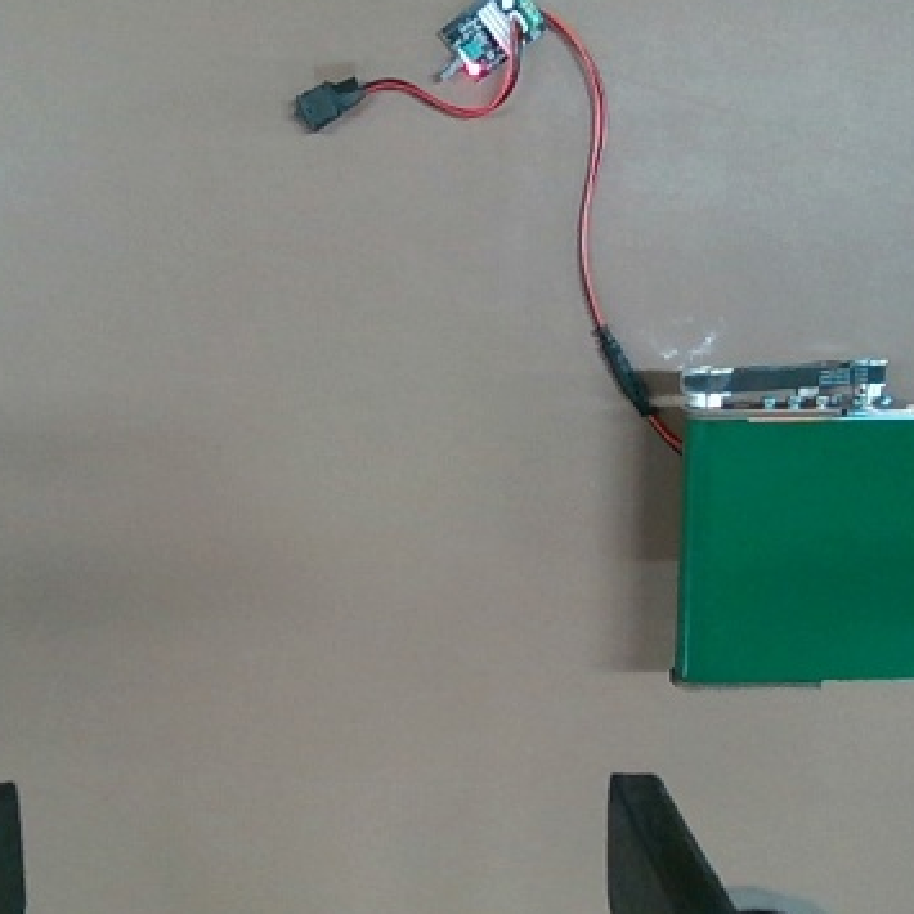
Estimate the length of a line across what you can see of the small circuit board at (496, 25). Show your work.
True span ≈ 5.2 cm
Edge pixels: (453, 56), (531, 1)
Apparent span = sqrt((531 - 453)^2 + (56 - 1)^2) = 95 px
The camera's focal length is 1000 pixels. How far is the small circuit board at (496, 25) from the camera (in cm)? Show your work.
Distance from the camera = focal length * true span / apparent span = 1000 * 5.2 / 95 = 54.7 cm
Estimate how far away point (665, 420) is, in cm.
59.7
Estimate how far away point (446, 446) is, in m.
0.602
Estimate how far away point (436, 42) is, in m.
0.562
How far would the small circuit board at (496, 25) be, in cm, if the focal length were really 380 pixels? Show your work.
Distance from the camera = focal length * true span / apparent span = 380 * 5.2 / 95 = 20.8 cm
